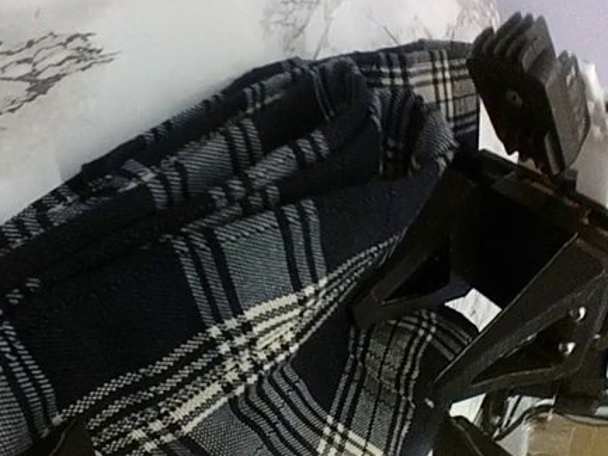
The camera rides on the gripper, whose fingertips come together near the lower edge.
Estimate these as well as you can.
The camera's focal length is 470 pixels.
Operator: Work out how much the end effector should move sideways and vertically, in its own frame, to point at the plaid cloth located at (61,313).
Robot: It's 4.4 cm left and 2.5 cm up.
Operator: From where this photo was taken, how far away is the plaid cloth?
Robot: Approximately 9.6 cm.
